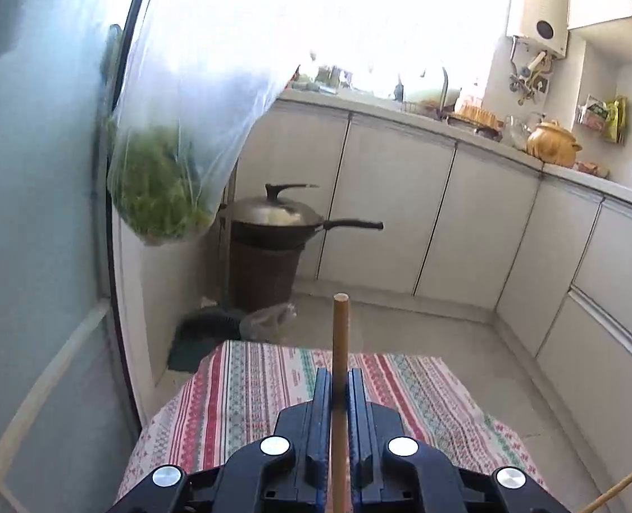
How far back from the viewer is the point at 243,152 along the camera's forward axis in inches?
46.56

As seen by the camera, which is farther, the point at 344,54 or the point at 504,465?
the point at 344,54

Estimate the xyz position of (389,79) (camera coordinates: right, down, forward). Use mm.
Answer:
(361, -929, 1610)

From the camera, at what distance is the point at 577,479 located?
613mm

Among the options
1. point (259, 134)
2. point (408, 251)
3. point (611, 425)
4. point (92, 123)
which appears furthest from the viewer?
point (408, 251)

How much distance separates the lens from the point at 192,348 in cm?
93.3

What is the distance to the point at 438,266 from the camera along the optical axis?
133.1cm

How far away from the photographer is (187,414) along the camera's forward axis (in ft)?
1.49

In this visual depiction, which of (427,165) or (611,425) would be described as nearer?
(611,425)

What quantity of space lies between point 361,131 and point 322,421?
1183 mm

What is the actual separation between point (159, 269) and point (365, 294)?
85.3cm

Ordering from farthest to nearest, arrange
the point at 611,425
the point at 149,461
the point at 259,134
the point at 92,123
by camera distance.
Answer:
the point at 259,134 > the point at 611,425 > the point at 149,461 > the point at 92,123

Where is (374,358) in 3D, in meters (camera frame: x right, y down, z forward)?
(0.113, 0.197, 0.640)

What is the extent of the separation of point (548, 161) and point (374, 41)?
3.557ft

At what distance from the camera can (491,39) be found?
1430 millimetres

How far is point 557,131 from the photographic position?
1067 mm

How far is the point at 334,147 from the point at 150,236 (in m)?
1.01

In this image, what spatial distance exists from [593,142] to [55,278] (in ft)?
6.66

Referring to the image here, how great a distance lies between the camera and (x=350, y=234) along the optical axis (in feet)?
4.24

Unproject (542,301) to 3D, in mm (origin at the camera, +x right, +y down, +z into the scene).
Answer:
(824, 145, 1064)

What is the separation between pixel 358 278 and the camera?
1.36 meters

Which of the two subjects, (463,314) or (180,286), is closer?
(180,286)

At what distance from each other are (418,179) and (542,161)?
0.53m
